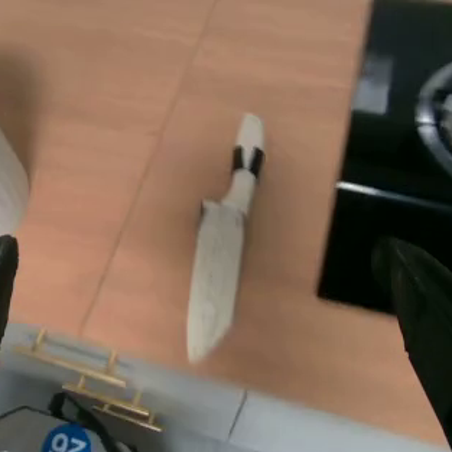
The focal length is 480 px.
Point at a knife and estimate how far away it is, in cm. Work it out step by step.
Position in the image: (220, 267)
Opposite edges: (198, 233), (245, 242)
Size in pixels = sqrt((245 - 198)^2 + (242 - 233)^2) = 48 px
Real size: about 4.6 cm
Depth = focal length * real size / size in pixels = 480 * 4.6 / 48 = 46.0 cm
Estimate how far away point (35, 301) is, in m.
0.451
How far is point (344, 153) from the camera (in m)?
0.500
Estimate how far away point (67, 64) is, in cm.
58.5
